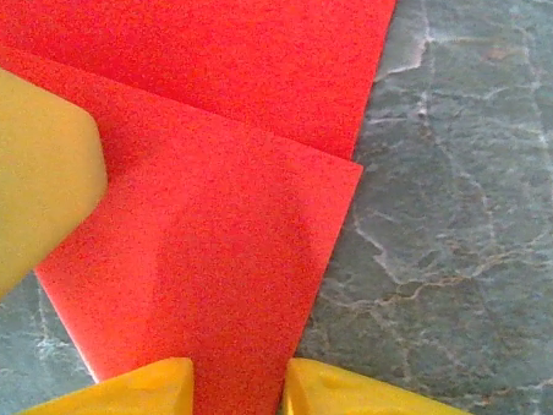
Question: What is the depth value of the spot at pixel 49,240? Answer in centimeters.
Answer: 6.4 centimeters

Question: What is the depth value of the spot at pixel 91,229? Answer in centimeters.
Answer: 9.4 centimeters

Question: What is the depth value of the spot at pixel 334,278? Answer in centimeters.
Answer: 8.9 centimeters

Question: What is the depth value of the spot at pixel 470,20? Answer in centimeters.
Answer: 7.9 centimeters

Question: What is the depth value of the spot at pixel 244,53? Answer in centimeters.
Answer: 8.6 centimeters

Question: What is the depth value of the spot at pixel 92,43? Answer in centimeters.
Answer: 9.2 centimeters

